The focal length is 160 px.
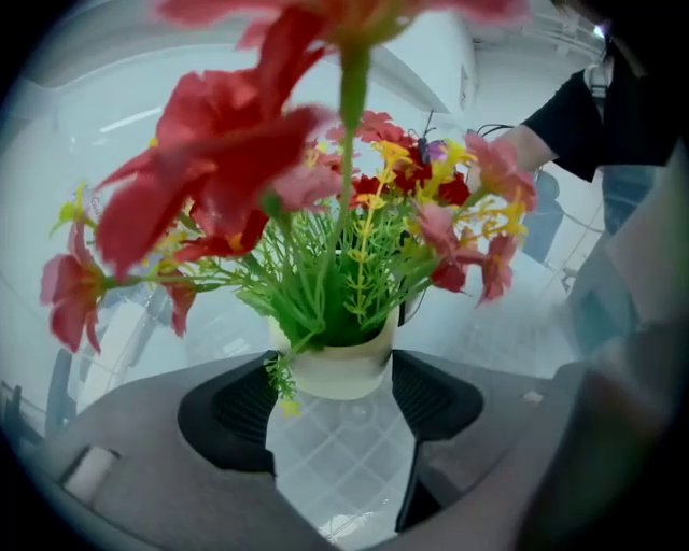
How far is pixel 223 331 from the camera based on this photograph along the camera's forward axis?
0.576 ft

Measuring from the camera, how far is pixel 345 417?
0.116 m

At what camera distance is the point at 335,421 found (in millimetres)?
113

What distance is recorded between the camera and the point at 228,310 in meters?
0.202

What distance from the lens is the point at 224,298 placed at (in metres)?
0.217

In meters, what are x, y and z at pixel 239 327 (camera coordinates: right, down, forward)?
(-0.130, 0.072, 0.184)

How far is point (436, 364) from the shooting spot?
0.063 metres

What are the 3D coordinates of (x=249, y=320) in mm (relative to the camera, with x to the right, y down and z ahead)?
(-121, 64, 194)

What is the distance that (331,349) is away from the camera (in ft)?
0.280

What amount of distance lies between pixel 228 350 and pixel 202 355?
35 mm

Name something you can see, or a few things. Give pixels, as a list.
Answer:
- cream pot [336, 368]

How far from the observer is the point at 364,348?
0.291 ft
